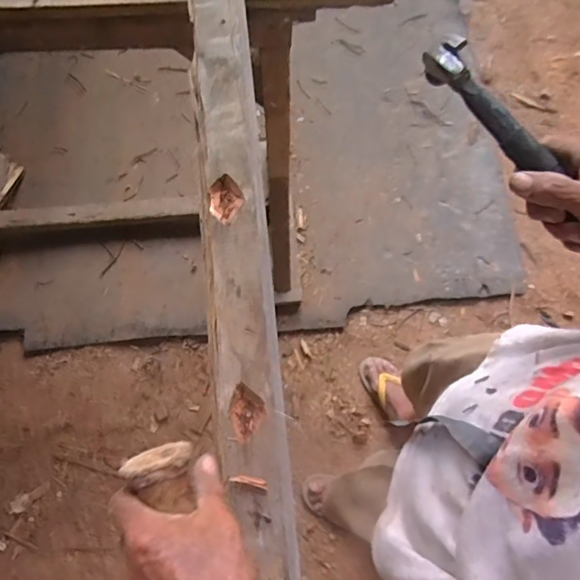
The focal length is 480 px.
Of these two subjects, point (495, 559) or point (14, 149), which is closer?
point (495, 559)

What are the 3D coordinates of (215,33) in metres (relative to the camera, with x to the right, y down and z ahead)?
(-0.078, -0.267, 0.495)

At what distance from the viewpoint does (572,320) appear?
1.30 meters

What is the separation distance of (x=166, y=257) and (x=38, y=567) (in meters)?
0.80

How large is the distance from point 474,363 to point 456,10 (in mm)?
1402

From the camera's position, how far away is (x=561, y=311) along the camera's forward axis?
131.3 cm

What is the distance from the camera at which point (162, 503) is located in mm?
343

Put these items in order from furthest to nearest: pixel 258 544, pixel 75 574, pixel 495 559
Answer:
pixel 75 574, pixel 258 544, pixel 495 559

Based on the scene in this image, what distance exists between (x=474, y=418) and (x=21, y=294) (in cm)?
113.2

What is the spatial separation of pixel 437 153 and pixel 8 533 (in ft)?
4.99

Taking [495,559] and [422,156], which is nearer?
[495,559]

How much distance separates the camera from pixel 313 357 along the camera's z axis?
127.5cm

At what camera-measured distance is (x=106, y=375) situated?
1.20 meters

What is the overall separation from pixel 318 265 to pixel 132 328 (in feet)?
1.70

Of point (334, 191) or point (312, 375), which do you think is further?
point (334, 191)

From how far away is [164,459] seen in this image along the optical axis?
1.138 ft

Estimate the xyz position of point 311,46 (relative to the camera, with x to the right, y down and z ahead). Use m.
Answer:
(0.065, -0.760, 1.504)

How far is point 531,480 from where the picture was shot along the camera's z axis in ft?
1.06

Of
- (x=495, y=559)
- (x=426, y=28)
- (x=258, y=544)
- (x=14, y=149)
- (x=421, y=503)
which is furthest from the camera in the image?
(x=426, y=28)

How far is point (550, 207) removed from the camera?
412mm

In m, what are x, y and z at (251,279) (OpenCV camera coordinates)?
(-0.036, -0.010, 0.439)

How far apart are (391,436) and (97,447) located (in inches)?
28.76

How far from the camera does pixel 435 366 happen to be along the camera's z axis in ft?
2.41
